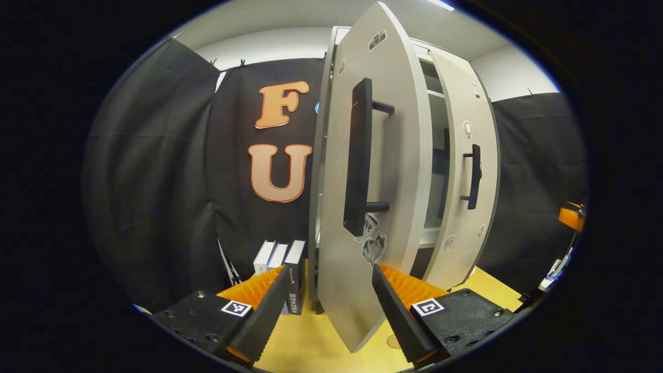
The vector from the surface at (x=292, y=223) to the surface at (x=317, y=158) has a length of 58 cm.
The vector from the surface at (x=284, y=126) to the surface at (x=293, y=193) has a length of 39 cm.
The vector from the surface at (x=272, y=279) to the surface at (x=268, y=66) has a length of 125 cm.
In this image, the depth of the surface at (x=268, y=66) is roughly 79 cm.
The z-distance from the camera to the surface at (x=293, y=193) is 82 cm.
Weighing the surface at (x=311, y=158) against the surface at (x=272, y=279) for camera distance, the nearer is the surface at (x=272, y=279).
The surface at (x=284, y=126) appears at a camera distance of 80 cm.
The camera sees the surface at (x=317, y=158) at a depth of 36 cm.
